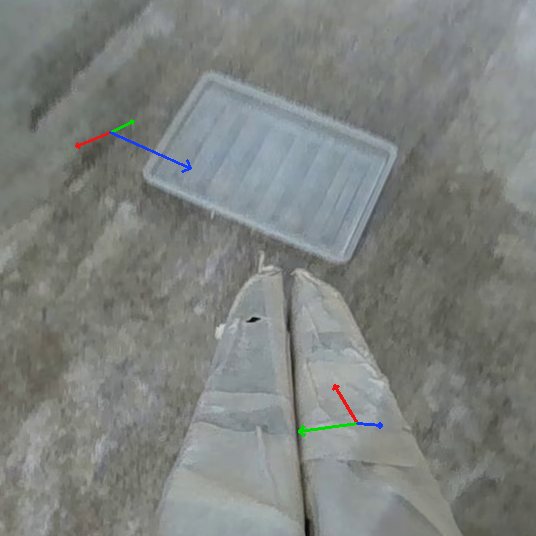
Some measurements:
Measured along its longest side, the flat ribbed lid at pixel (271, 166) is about 28 centimeters.
